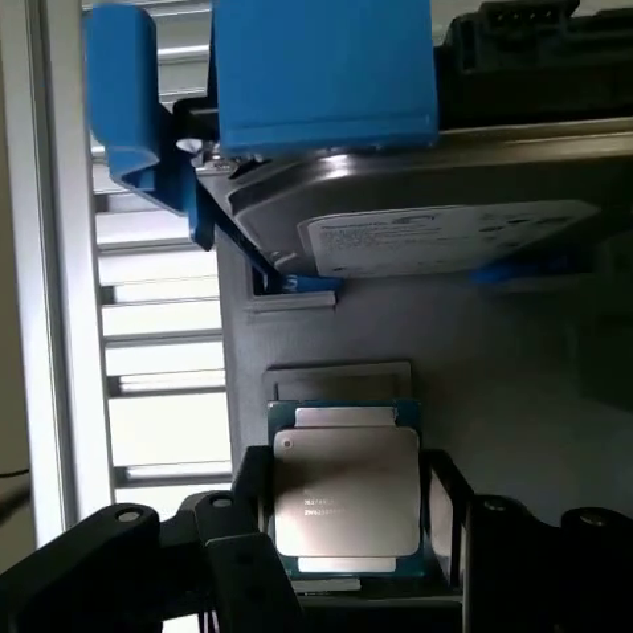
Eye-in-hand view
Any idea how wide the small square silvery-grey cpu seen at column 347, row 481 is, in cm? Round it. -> about 4 centimeters
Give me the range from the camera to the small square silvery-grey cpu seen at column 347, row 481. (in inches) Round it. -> about 5 inches
